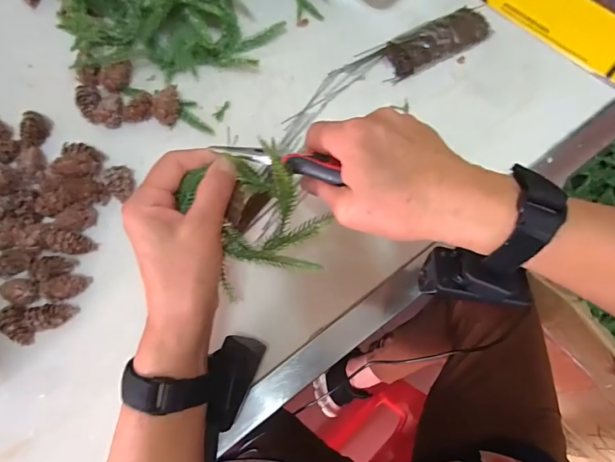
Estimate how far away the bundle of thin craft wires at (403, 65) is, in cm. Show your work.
Edges: (278, 143), (488, 21)
Real size ≈ 24.4 cm
Size in pixels = √((488 − 278)² + (143 − 21)²) = 243 px
Focal length ≈ 390 px
Depth = focal length × real size / size in pixels = 390 × 24.4 / 243 = 39.2 cm
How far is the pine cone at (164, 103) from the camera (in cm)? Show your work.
Edges: (169, 85), (169, 127)
Real size ≈ 4.0 cm
Size in pixels = 127 − 85 = 42 px
Depth = focal length × real size / size in pixels = 390 × 4.0 / 42 = 37.1 cm
